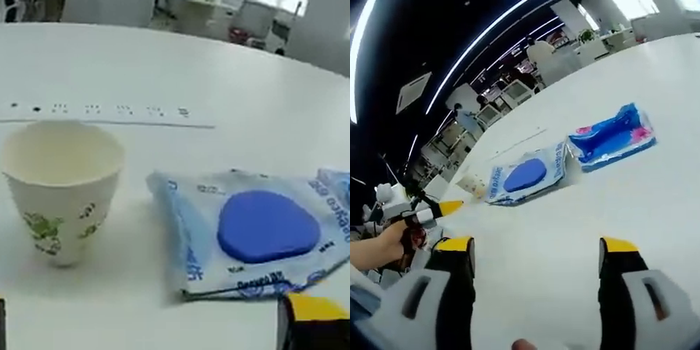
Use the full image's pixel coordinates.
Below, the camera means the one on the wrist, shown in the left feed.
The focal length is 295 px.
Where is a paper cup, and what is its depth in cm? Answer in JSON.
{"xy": [63, 188], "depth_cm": 14.1}
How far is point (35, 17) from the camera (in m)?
2.52
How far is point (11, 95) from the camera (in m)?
0.37
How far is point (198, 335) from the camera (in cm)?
16.5
